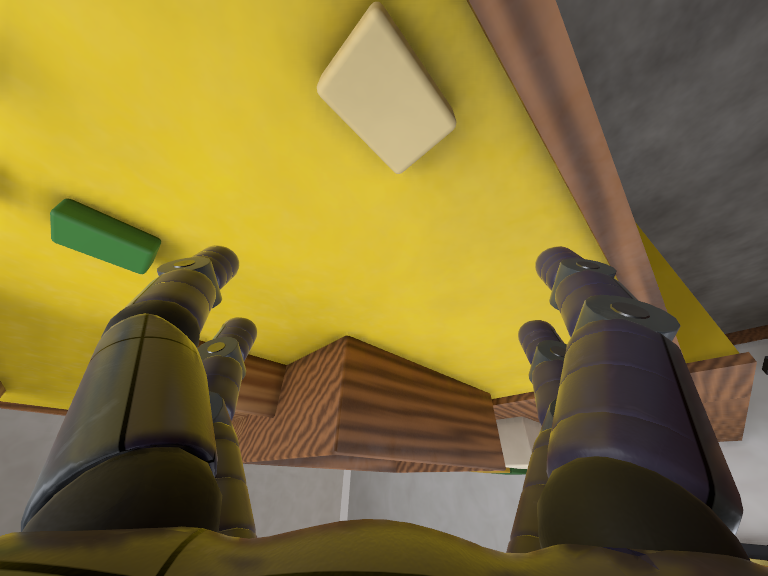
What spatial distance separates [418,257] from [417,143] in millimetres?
239

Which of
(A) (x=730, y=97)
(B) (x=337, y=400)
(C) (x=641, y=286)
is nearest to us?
(C) (x=641, y=286)

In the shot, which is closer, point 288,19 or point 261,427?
point 288,19

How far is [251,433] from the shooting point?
0.971m

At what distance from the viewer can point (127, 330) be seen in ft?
0.221

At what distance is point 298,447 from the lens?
0.727m

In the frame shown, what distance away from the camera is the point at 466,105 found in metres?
0.313

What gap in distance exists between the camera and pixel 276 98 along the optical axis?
310 millimetres

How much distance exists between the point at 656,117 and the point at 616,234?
1.350 m

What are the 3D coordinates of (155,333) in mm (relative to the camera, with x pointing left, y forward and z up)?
(57, 67, -11)

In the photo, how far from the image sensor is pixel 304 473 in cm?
784.1

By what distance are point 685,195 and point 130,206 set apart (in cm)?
241.6

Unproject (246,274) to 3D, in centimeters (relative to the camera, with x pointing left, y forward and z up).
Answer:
(29.1, 57.4, 2.9)

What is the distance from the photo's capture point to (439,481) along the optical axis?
439.8 centimetres

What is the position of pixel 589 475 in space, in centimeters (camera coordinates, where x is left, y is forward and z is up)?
(-2.9, 3.9, -2.7)

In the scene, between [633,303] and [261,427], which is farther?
[261,427]

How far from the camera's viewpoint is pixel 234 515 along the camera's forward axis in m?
0.073

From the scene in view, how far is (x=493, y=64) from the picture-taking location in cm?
28.2

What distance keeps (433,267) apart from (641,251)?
0.346 m

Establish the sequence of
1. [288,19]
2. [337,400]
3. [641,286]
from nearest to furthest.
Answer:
[288,19] < [641,286] < [337,400]

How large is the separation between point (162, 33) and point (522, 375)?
1.245 meters

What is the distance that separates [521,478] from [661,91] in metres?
4.251

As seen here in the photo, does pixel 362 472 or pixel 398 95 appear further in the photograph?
pixel 362 472
